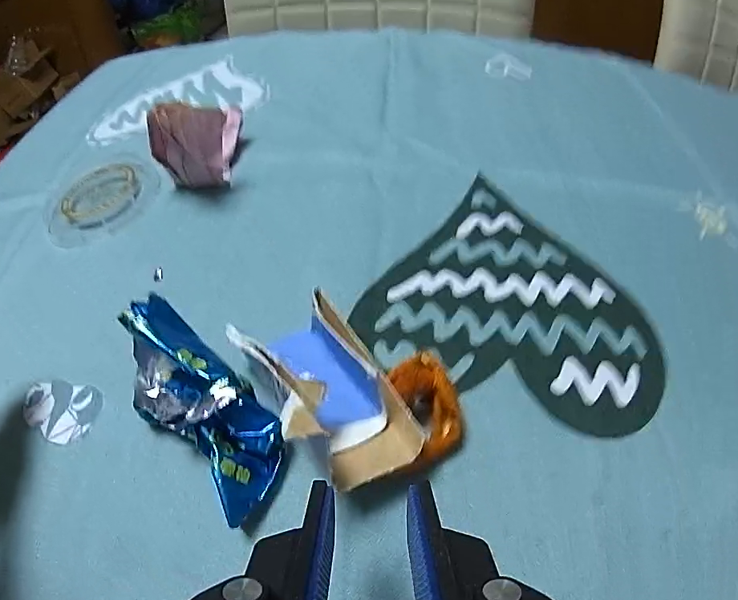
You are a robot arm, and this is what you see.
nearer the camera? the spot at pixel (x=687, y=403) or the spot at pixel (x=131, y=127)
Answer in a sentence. The spot at pixel (x=687, y=403) is in front.
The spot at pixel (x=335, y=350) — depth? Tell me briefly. About 17.2 centimetres.
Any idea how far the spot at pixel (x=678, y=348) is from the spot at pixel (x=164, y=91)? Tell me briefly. Looks like 46.2 centimetres.
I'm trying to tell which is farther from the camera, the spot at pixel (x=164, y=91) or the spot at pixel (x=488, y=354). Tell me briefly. The spot at pixel (x=164, y=91), by depth.
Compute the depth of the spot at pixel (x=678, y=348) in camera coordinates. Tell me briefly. Estimated at 20.5 centimetres.
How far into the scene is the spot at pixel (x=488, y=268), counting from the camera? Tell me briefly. 24.0 centimetres, roughly.
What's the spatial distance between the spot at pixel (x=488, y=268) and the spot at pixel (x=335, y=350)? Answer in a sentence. That's roughly 10.4 centimetres.
